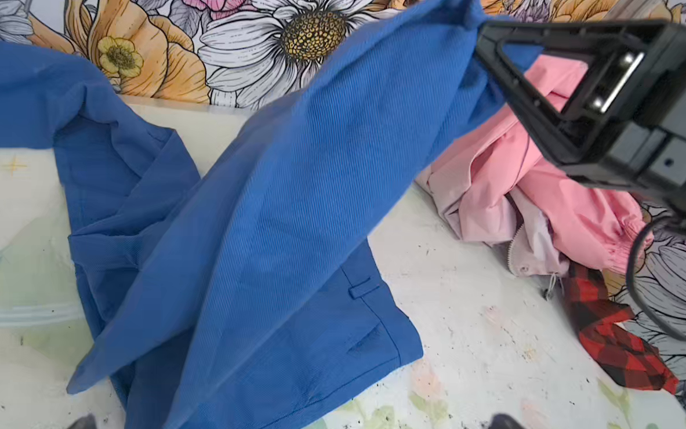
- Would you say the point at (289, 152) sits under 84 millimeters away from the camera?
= No
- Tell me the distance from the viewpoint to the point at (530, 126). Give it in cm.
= 22.7
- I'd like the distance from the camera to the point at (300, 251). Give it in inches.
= 8.3
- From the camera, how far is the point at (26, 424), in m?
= 0.288
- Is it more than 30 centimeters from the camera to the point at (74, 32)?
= Yes
